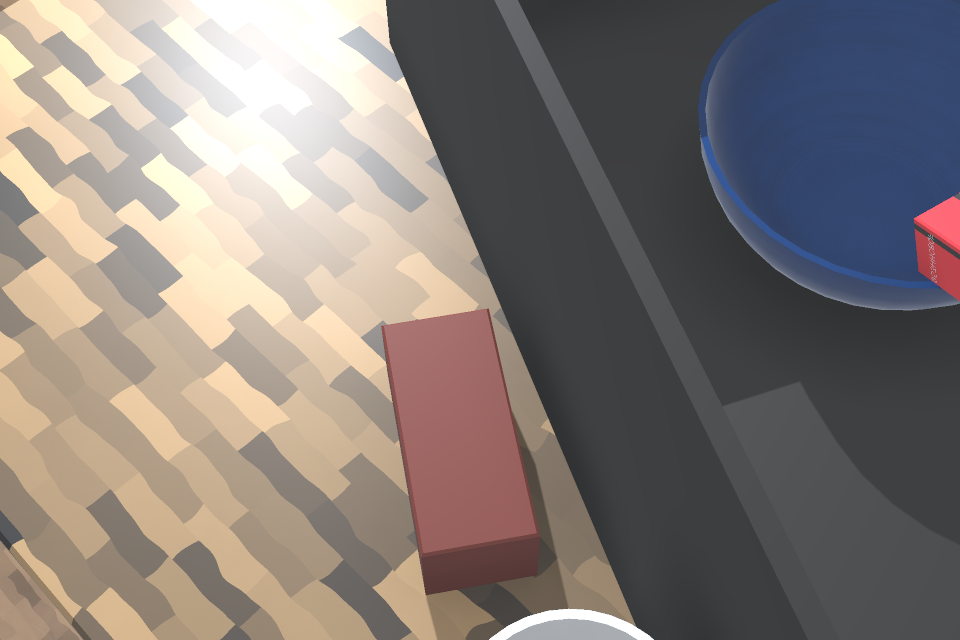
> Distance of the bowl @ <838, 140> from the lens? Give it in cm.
Looks like 60.6 cm.
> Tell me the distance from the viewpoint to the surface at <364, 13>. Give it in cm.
That's 66.3 cm.
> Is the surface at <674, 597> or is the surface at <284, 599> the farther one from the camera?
The surface at <284, 599> is the more distant one.
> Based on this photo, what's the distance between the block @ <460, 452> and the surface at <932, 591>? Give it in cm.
I get 18.4 cm.
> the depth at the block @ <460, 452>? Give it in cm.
Roughly 49.0 cm from the viewpoint.
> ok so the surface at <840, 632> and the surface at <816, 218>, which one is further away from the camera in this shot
The surface at <816, 218> is further.
